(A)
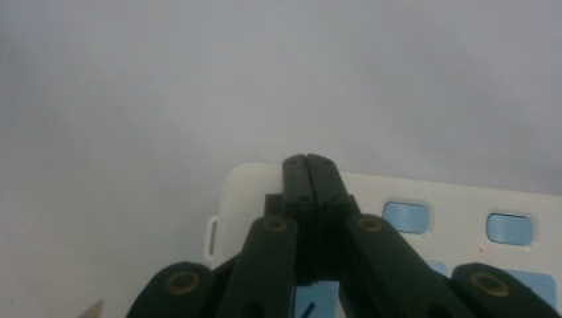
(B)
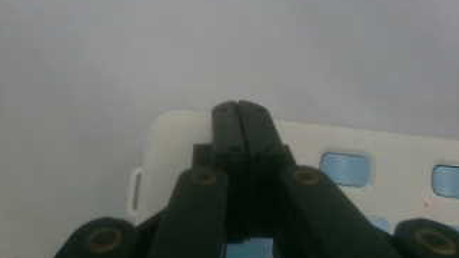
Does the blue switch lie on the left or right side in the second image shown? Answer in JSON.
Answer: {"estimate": "right"}
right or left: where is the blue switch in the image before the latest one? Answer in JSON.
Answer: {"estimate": "right"}
